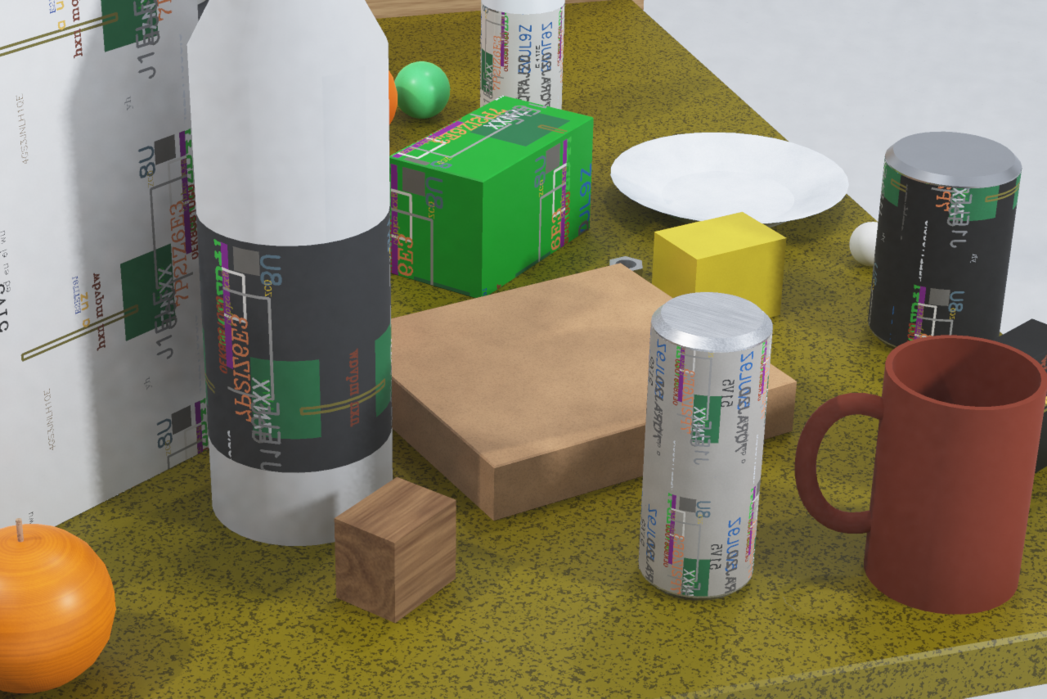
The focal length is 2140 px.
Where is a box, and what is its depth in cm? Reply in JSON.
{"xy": [537, 388], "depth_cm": 108.8}
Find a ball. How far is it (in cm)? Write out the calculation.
Location: (422, 90)
Opposite edges: (418, 61), (427, 117)
Size in the image = √((427 - 418)² + (117 - 61)²) = 57 px
True size ≈ 3.9 cm
Distance = focal length × true size / size in the image = 2140 × 3.9 / 57 = 146.4 cm
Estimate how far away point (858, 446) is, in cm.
110.4
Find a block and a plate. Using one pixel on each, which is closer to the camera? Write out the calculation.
Block: pixel (722, 260), depth ≈ 119.9 cm
Plate: pixel (729, 178), depth ≈ 141.1 cm
Comparison: 119.9 < 141.1
Answer: block
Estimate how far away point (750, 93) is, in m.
4.047
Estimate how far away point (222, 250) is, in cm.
95.1
